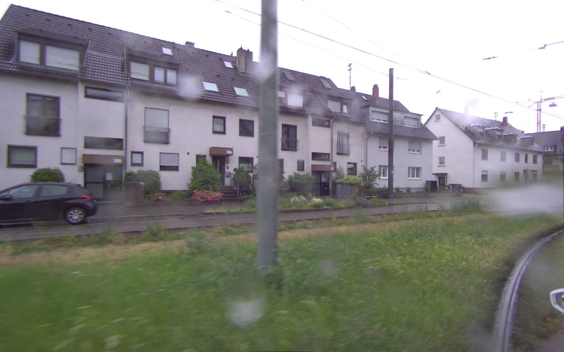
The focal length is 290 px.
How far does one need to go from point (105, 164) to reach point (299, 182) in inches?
510

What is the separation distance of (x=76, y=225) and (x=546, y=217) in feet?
56.2

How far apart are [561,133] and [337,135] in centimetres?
5826

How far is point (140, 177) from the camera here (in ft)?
56.1

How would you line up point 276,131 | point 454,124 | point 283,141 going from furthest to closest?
point 454,124
point 283,141
point 276,131

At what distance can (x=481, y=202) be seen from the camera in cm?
1644

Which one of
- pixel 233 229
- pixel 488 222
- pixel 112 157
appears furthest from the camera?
pixel 112 157

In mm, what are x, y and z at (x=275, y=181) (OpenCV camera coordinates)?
(-127, 41, 4010)

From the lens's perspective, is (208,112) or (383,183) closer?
(208,112)

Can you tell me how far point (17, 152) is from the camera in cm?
1568

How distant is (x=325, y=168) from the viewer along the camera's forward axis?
80.0 ft

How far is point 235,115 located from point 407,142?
19755 millimetres

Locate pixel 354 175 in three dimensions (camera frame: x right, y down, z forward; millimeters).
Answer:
(5760, -200, 23657)

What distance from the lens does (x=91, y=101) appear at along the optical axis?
16.6 metres

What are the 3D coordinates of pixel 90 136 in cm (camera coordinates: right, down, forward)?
(-1113, -232, 1667)

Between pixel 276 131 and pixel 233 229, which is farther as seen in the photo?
pixel 233 229

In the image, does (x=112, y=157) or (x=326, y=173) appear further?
(x=326, y=173)

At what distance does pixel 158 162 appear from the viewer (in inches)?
746

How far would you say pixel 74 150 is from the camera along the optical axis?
54.8 feet

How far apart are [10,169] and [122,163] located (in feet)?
17.1

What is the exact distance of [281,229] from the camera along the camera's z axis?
8828 mm

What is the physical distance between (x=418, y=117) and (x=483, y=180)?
14507mm

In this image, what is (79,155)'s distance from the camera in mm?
16354
